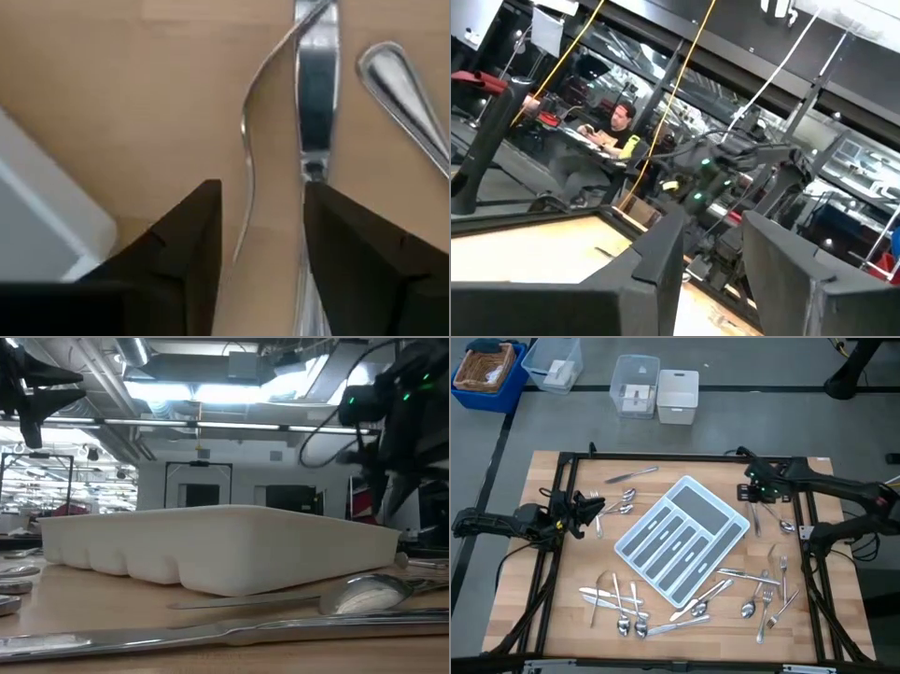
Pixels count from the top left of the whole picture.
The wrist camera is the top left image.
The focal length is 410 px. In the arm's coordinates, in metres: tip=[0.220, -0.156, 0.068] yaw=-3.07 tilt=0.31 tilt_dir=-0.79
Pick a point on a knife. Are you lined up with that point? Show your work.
Knife: pixel (314, 43)
Where the gripper would land: (287, 148)
Error right in the image: about 0.011 m
Error up in the image: about 0.047 m
Image right, in the arm's axes = (cos(yaw), sin(yaw)) = (cos(-3.07), sin(-3.07)) = (-0.997, -0.072)
Image up, in the arm's axes = (-sin(yaw), cos(yaw)) = (0.072, -0.997)
Move = error right * image right + error up * image up = 0.011 * (-0.997, -0.072) + 0.047 * (0.072, -0.997) = (-0.008, -0.048) m
Target = tip + move = (0.220, -0.156) + (-0.008, -0.048) = (0.212, -0.204) m
Distance to move = sqrt((-0.008)^2 + (-0.048)^2) = 0.049 m
Lined up (within 0.02 m)? 0.049 >= 0.02, so no
